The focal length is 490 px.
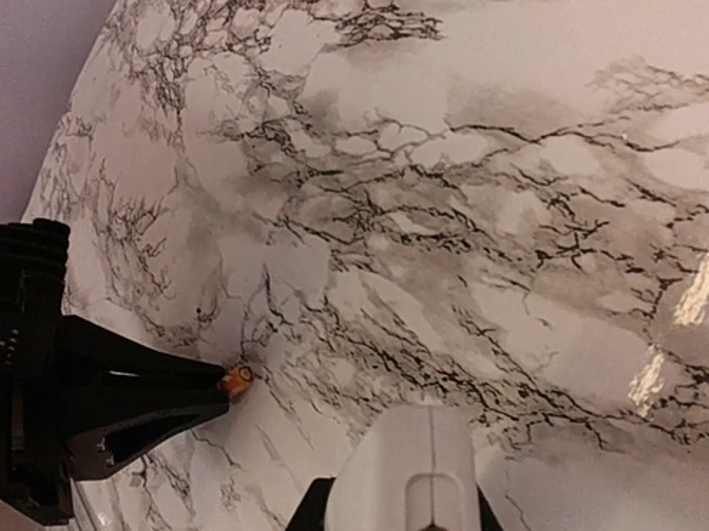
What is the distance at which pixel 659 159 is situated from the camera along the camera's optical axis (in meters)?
0.132

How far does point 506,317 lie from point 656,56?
105 millimetres

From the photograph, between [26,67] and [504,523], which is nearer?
[504,523]

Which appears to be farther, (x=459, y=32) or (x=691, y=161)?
(x=459, y=32)

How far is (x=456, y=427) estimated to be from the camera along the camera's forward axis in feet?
0.217

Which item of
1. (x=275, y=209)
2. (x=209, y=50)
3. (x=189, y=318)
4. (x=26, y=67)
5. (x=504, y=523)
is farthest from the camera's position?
(x=26, y=67)

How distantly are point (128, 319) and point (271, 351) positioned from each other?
0.151 meters

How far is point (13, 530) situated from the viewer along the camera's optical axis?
1.531ft

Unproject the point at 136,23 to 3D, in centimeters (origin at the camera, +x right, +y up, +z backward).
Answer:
(-23.5, 25.4, -44.7)

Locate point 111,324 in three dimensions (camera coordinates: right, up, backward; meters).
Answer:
(-0.179, -0.044, -0.332)

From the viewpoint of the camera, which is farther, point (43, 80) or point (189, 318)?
point (43, 80)

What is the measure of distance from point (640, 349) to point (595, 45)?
0.352 feet

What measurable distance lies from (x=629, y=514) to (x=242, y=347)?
18.1 cm

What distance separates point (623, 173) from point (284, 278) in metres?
0.149

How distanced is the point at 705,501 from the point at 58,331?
24.2 centimetres

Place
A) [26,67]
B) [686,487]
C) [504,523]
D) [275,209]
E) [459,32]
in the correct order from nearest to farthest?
[686,487] → [504,523] → [459,32] → [275,209] → [26,67]

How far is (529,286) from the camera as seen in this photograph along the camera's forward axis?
153 mm

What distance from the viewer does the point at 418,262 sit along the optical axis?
18.1 centimetres

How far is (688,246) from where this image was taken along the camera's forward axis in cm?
12.3

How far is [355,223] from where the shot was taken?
204 mm

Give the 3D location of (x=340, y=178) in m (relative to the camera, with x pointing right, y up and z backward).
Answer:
(-0.006, 0.038, -0.214)

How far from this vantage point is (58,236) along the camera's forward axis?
0.128 meters

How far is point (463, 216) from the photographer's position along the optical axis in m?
0.174
